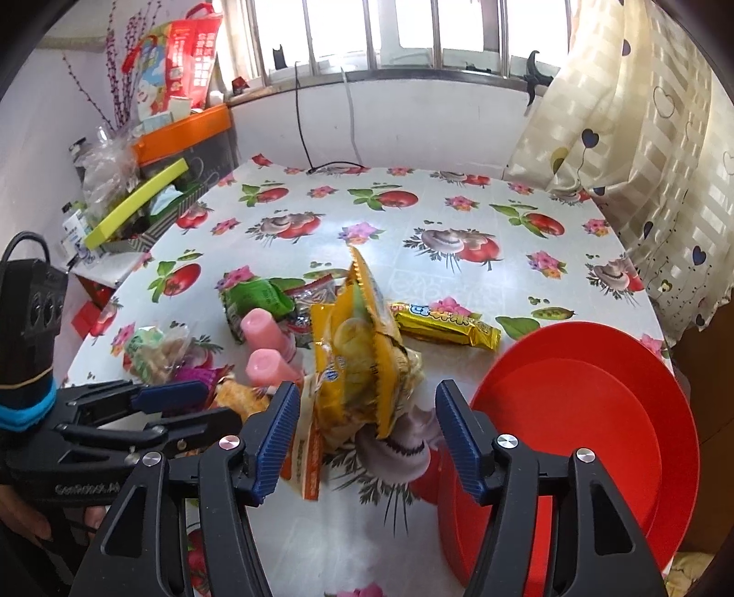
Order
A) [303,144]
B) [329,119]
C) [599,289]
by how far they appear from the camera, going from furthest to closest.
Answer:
[303,144]
[329,119]
[599,289]

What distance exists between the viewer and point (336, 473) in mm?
169

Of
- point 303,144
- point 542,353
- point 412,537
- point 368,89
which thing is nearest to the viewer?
point 412,537

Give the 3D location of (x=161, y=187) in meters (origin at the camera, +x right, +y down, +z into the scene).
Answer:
(-0.449, -0.275, 0.454)

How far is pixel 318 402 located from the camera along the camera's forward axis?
153 mm

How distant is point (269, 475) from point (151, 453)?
40 millimetres

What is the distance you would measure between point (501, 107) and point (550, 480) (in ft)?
2.010

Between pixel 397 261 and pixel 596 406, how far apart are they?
253 mm

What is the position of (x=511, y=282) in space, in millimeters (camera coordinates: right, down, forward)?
(157, -32, 277)

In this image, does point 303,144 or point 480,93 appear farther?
point 303,144

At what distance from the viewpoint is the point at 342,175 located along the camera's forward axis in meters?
0.521

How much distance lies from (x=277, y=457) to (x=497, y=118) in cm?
63.1

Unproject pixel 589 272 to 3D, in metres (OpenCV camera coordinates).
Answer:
(0.292, -0.053, 0.282)

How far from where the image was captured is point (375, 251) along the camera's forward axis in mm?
329

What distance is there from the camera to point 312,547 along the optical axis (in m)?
0.132

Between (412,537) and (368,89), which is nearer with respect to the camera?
(412,537)

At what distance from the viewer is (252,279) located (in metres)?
0.314

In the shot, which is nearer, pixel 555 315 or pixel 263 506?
pixel 263 506

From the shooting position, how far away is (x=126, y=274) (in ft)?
1.286

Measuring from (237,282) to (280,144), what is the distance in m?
0.501

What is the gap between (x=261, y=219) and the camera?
1.377 feet

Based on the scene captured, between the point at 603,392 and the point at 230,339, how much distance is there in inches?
13.68

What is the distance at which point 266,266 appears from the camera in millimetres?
328
